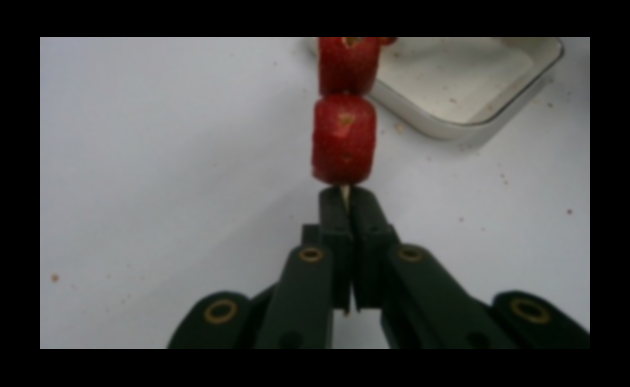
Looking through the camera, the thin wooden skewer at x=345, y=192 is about 94 millimetres away.
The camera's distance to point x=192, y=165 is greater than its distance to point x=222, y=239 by 20 millimetres.
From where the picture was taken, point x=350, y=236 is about 76 millimetres away.
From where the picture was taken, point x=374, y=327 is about 114 millimetres away.
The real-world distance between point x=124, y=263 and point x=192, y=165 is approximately 56 millimetres.
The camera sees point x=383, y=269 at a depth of 71 millimetres.
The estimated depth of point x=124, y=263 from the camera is 121 millimetres.
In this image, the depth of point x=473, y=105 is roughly 184 millimetres.
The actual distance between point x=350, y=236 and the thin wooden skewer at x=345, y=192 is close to 22 millimetres.
